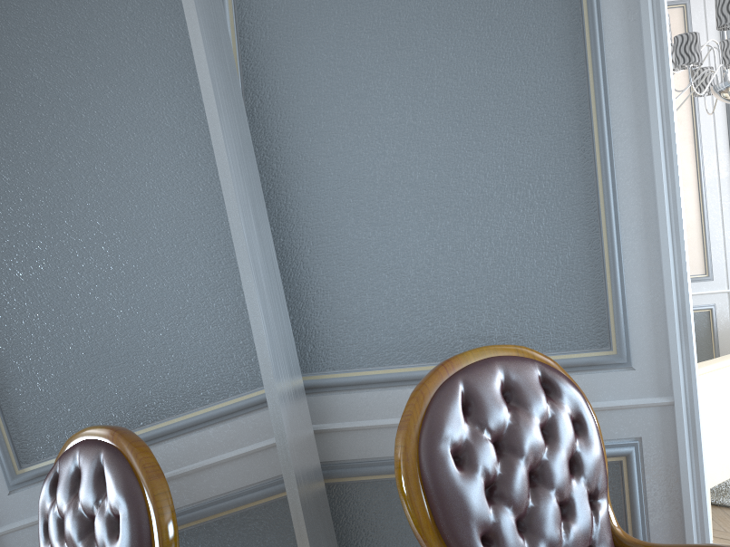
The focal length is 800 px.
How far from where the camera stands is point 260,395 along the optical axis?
1376mm

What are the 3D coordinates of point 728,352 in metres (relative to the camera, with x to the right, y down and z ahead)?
(2.39, 0.52, 5.18)

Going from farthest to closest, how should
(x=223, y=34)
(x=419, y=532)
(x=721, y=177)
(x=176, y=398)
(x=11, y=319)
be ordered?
(x=721, y=177), (x=223, y=34), (x=419, y=532), (x=176, y=398), (x=11, y=319)

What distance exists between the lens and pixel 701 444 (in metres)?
1.69

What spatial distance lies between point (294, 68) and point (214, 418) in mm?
915

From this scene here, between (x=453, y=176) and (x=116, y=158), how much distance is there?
2.98 ft

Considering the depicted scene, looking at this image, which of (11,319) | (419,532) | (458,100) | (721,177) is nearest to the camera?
(11,319)

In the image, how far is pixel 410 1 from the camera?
5.68 feet

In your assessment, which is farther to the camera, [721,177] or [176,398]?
[721,177]

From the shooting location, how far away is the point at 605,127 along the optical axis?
5.51ft

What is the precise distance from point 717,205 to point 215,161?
4.57 m

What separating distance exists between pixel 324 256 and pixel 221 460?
723 mm

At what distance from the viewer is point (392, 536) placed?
174 centimetres

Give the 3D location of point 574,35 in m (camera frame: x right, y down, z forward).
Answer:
(0.45, -0.51, 1.70)

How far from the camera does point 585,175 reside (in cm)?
170

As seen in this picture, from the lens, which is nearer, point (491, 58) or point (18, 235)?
point (18, 235)

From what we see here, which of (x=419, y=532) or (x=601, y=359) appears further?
(x=601, y=359)

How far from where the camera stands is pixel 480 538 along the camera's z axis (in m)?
1.35

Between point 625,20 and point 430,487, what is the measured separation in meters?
1.06

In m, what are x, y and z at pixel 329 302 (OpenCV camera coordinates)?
(-0.08, 0.06, 1.75)

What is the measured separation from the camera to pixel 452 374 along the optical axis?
4.78ft

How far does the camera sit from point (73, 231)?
0.80 meters

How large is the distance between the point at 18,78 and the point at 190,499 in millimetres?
503
